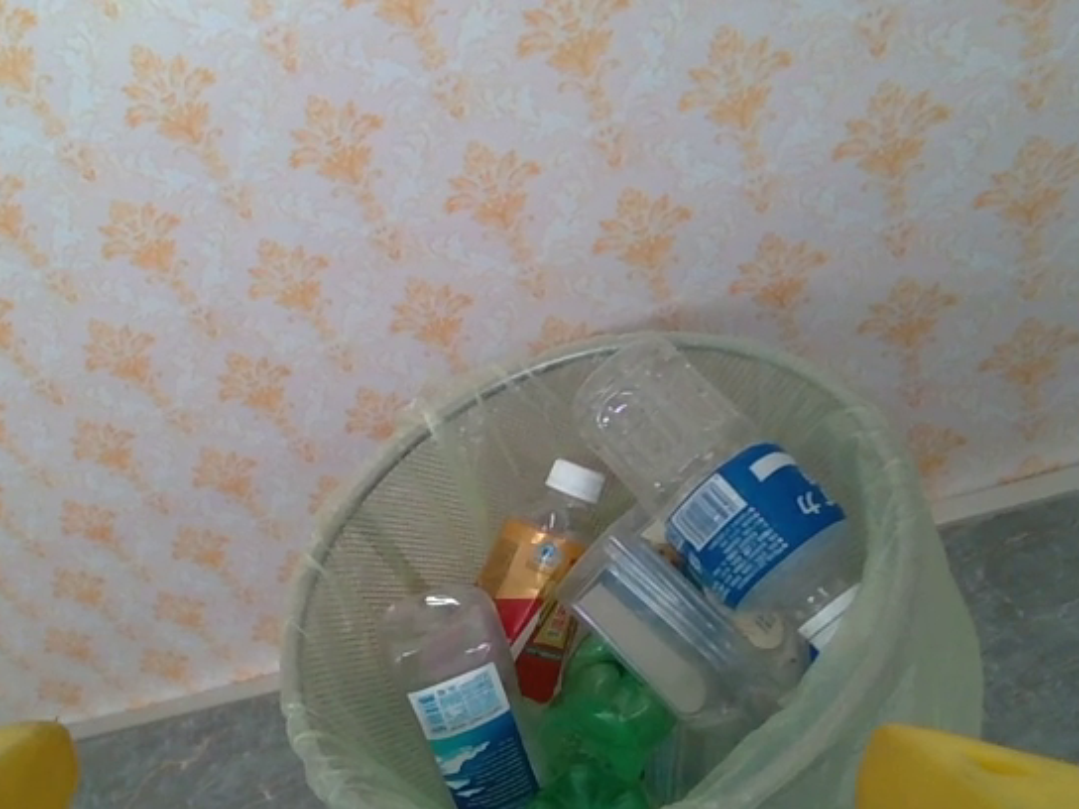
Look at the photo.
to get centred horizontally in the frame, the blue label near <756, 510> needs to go left.
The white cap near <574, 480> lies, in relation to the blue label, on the left side of it in the image.
